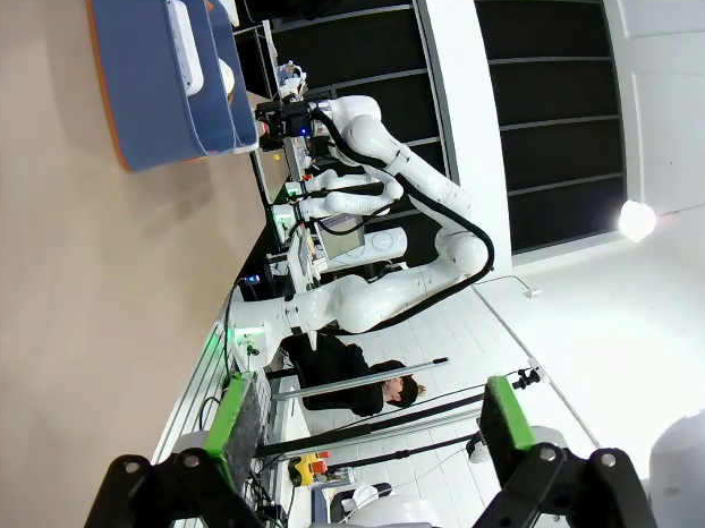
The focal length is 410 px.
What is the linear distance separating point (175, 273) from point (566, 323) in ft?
10.196

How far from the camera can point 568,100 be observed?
337.3 cm

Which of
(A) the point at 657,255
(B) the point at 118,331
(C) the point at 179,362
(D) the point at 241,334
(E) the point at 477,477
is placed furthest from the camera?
(A) the point at 657,255

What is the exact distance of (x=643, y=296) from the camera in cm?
281.6

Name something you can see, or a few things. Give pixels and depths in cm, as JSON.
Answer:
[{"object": "baskets", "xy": [150, 73], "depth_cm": 35.0}]

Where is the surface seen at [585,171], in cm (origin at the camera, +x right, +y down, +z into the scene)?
(236.2, -94.7, 364.2)

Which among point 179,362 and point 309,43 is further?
point 309,43

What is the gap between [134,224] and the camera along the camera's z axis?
39.8 centimetres

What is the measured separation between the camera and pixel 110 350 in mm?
309

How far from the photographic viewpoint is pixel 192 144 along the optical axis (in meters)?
0.385

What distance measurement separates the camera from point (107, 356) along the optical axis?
0.985 ft

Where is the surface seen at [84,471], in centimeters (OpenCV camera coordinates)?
(-19.4, 14.9, 22.4)

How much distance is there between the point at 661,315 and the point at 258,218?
10.125 feet

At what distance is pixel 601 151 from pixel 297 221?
129.88 inches

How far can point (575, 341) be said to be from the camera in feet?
8.847

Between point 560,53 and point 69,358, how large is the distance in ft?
13.831

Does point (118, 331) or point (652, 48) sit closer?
point (118, 331)

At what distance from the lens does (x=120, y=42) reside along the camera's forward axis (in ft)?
1.108
